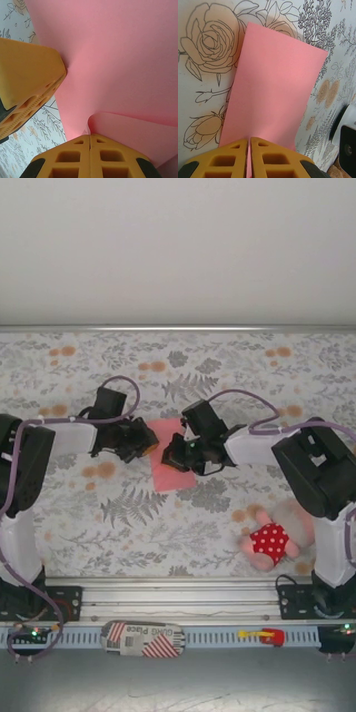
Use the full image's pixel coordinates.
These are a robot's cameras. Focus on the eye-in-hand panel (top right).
Q1. What lateral and vertical jog brings the TCP onto the line toward the paper near (275, 90)? Tell me briefly.
A1. The move is 1.6 cm to the right and 3.4 cm up.

Q2. The paper near (275, 90) — how far ahead of the fingertips along the approach axis? Tell me briefly.
A2. Something like 1.0 cm.

